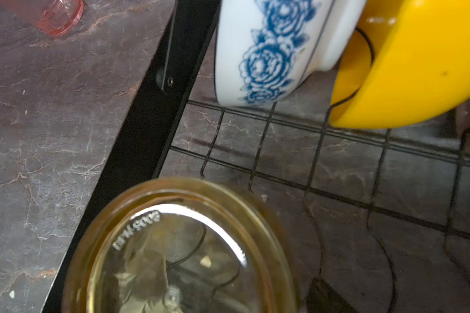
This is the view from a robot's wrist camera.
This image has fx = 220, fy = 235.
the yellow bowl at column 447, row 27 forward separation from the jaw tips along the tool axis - 2.1 cm.
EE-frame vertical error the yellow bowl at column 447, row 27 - Up by 9.3 cm.
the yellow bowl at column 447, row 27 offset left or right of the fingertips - Right by 7.8 cm.
